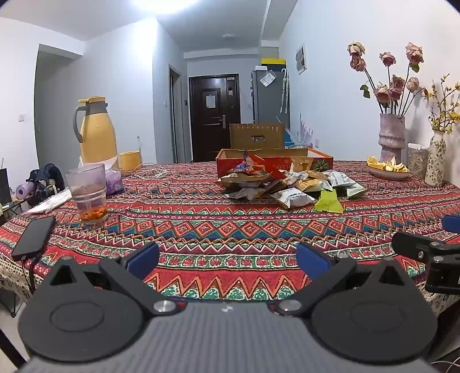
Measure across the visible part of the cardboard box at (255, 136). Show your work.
True span ≈ 38.4 cm
Endpoints: (230, 136), (284, 136)
Span in pixels = 284 − 230 = 54 px
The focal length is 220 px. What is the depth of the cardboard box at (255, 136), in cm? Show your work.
Distance = focal length × true span ÷ span in pixels = 220 × 38.4 ÷ 54 = 156.4 cm
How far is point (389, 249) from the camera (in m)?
0.231
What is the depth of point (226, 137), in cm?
498.1
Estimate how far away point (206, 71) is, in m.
4.503
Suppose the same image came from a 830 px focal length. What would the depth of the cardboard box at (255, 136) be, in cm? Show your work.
Distance = focal length × true span ÷ span in pixels = 830 × 38.4 ÷ 54 = 590.2 cm
